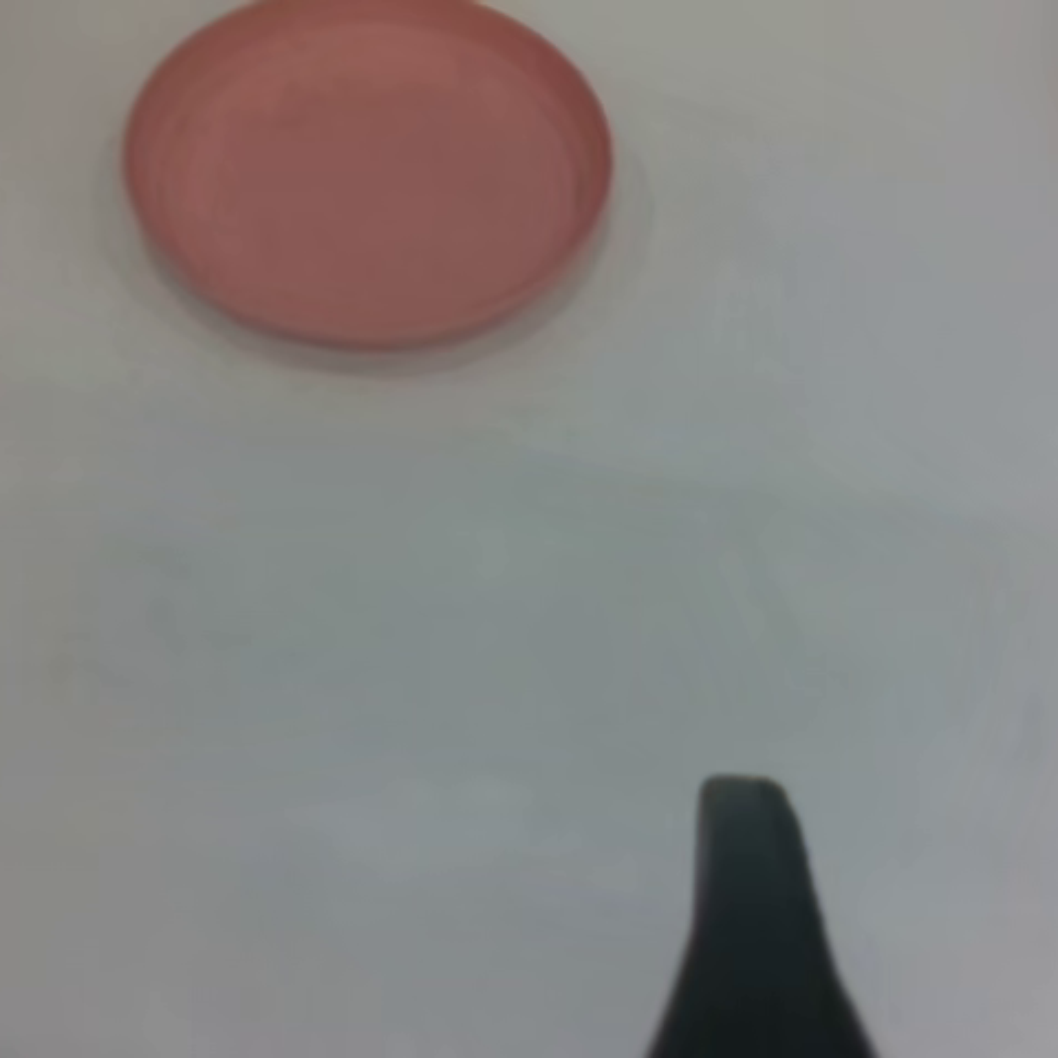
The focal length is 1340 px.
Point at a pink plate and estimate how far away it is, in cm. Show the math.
Pixel: (369, 175)
Edges: (126, 174), (609, 174)
Apparent span = 609 - 126 = 483 px
Real span: about 20.2 cm
Depth = focal length * real span / apparent span = 1340 * 20.2 / 483 = 56.0 cm
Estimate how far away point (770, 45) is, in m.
0.642
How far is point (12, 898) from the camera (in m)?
0.417
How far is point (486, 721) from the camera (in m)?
0.457
